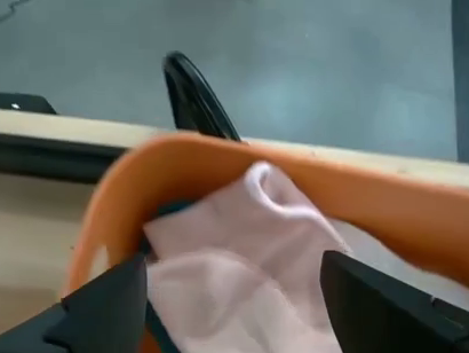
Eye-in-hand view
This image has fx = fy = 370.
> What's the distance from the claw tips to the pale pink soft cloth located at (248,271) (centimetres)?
3.7
